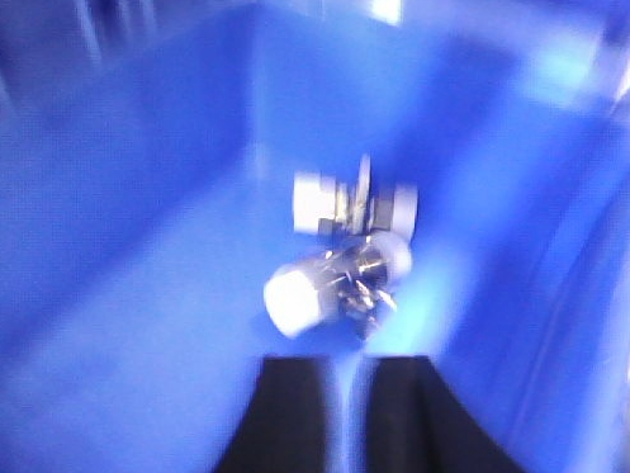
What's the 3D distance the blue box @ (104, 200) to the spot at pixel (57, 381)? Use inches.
approximately 4.5 in

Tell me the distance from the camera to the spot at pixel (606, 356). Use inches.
approximately 9.9 in

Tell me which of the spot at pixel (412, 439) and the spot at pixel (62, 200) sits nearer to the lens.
the spot at pixel (412, 439)

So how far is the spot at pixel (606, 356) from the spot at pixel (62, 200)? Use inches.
approximately 11.9 in

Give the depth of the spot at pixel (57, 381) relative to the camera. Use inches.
approximately 15.2 in

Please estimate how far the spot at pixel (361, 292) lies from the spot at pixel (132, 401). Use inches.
approximately 6.2 in

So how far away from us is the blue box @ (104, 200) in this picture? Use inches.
approximately 16.1 in

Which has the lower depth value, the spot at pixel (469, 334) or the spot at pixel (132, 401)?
the spot at pixel (132, 401)

